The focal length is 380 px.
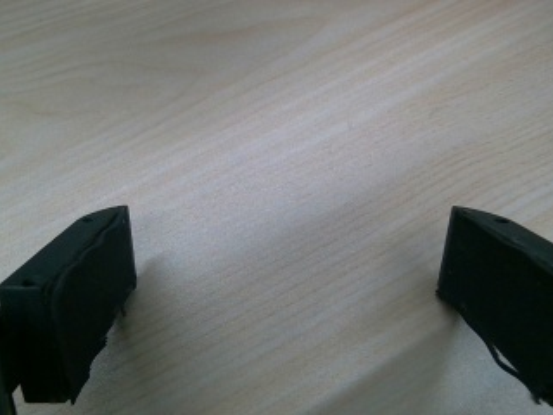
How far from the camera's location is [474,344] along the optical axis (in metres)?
0.096

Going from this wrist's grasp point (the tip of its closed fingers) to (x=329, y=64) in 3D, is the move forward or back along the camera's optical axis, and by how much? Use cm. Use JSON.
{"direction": "forward", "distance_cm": 2.7}

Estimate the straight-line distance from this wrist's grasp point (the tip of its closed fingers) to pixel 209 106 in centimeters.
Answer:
5.1

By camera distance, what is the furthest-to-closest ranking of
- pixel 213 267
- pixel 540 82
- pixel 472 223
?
1. pixel 540 82
2. pixel 213 267
3. pixel 472 223

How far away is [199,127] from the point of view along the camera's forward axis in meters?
0.124

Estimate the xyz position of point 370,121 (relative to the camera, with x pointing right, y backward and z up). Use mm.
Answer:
(31, -128, 29)

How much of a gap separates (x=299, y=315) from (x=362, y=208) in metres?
0.037

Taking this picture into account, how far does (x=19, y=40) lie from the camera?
0.461ft

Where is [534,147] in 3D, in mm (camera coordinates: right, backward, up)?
(83, -126, 19)

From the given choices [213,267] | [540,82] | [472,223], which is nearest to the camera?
[472,223]

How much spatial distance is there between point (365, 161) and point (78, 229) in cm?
8.5

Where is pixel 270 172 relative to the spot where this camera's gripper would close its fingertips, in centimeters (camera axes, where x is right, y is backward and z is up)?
(-0.5, -0.4, 1.7)

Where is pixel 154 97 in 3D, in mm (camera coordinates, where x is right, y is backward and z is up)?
(-43, -129, 39)

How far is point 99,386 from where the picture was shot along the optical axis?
0.086 meters

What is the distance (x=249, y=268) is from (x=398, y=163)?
0.190 feet

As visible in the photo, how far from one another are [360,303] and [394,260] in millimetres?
16

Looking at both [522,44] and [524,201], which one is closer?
[524,201]

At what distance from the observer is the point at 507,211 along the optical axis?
0.114 m

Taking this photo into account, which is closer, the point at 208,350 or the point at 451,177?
the point at 208,350

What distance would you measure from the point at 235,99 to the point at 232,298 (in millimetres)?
70

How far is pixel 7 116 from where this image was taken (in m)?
0.123

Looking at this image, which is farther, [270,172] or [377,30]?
[377,30]

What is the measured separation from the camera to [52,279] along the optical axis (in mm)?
58

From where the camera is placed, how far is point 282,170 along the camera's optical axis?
117 mm

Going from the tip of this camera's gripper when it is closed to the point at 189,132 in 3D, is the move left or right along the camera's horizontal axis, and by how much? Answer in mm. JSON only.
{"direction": "left", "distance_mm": 32}

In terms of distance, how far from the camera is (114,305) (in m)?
0.077

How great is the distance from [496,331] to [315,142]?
2.84 inches
